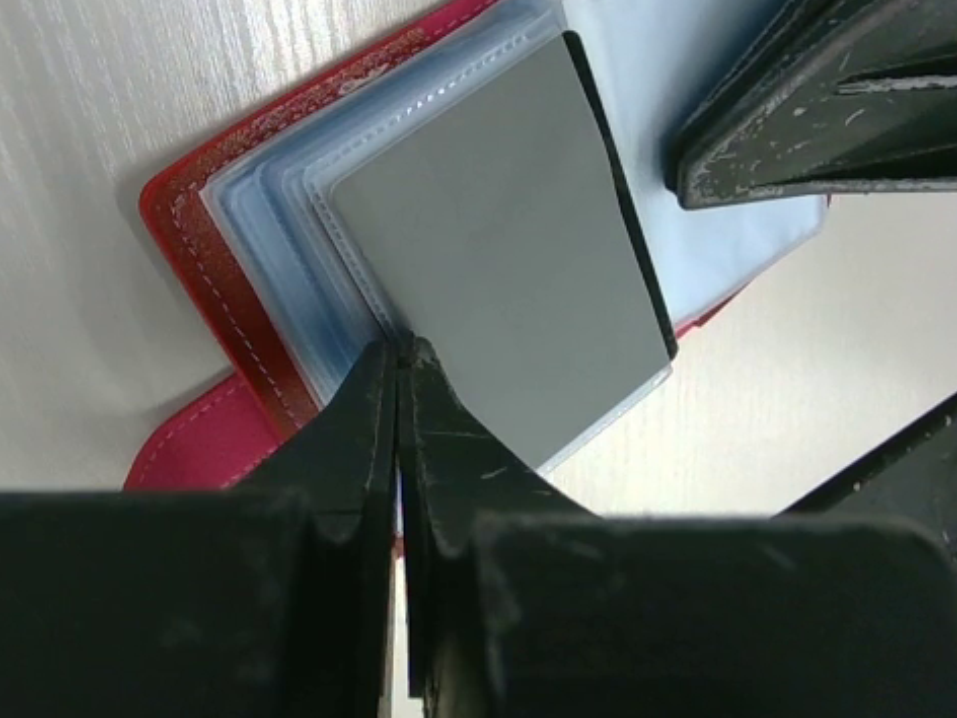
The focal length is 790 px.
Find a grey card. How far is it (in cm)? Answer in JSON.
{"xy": [489, 226], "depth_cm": 14.7}
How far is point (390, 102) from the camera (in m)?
0.133
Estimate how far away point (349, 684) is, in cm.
6.1
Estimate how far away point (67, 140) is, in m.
0.119
